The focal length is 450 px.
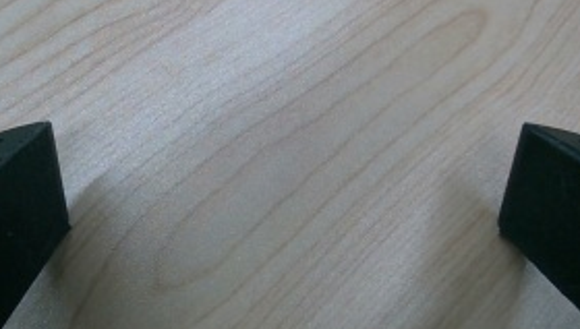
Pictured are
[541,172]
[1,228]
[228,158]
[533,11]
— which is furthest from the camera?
[533,11]

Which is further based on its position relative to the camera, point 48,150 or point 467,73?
point 467,73

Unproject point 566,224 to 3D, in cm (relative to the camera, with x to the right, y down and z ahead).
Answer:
(4.3, 0.9, 7.4)

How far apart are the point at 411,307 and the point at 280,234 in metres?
0.030

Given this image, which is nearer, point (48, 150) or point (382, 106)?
point (48, 150)

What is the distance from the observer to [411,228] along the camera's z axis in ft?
0.322

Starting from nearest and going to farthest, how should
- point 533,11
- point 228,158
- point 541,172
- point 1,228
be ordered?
1. point 1,228
2. point 541,172
3. point 228,158
4. point 533,11

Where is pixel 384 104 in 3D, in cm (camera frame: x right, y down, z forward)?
(2.2, -1.4, 10.8)

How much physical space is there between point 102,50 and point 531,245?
0.102 metres

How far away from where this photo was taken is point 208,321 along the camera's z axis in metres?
0.088

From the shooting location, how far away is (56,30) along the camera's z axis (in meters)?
0.108

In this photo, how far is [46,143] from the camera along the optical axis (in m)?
0.071

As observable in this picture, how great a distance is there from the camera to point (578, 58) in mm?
118

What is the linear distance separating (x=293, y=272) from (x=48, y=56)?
78 mm

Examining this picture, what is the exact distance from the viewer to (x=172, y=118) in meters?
0.102

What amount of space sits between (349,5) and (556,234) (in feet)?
0.239

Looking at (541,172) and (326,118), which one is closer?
(541,172)

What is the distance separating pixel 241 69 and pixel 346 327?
0.206ft

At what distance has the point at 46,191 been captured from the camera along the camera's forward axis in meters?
0.071

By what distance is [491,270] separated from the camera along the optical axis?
97 mm

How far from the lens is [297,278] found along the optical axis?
92mm

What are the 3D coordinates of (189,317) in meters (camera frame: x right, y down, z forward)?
(-0.020, 0.030, 0.088)

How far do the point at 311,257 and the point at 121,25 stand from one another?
0.074 metres
